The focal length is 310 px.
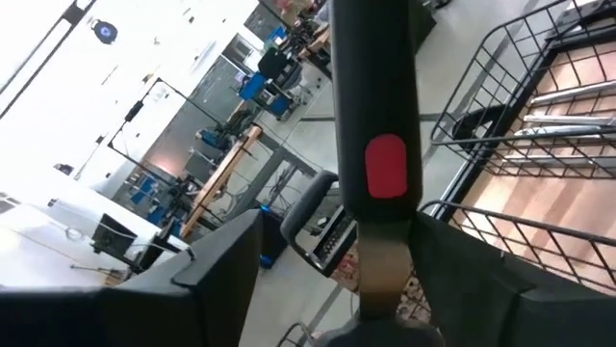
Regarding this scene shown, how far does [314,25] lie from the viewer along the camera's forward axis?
3165 millimetres

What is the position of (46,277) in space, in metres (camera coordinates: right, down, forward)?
(-2.473, 0.951, 2.894)

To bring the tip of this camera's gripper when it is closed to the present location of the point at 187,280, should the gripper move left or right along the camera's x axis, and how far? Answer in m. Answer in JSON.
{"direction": "left", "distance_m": 0.034}

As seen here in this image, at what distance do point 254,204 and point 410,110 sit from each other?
114.69 inches

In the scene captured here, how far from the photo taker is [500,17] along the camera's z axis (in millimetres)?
2339

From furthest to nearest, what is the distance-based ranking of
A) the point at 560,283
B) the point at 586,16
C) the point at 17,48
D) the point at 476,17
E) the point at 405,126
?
the point at 17,48 > the point at 476,17 > the point at 586,16 > the point at 405,126 > the point at 560,283

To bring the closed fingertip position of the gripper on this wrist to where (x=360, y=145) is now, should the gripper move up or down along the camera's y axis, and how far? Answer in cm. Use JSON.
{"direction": "up", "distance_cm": 2.8}

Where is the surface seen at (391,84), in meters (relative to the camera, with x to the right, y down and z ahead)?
(0.024, -0.027, 0.091)

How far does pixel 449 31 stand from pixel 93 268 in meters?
4.249

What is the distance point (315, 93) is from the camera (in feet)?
14.786

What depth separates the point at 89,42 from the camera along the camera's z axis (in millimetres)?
3572

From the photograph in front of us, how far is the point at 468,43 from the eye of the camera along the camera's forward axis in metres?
2.504

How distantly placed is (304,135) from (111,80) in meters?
2.502

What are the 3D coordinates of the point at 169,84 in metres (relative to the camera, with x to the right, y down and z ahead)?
(-1.756, -1.145, 3.885)

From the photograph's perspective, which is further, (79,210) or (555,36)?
(79,210)

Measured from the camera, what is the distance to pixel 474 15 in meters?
2.686

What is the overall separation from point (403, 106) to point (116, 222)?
390.9cm

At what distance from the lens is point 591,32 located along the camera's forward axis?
18.28 inches

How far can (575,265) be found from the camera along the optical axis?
0.327 m

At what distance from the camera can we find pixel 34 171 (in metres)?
3.428

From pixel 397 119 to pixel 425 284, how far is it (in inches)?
1.98

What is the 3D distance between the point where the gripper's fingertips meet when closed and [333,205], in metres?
0.271

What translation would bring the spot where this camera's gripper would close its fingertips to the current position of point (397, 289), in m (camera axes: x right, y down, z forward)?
(0.022, 0.023, 0.006)

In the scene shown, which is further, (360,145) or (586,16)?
(586,16)

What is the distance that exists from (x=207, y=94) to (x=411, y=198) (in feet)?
14.048

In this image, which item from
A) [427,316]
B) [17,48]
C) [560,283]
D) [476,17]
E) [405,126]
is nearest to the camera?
[560,283]

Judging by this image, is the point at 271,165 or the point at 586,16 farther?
the point at 271,165
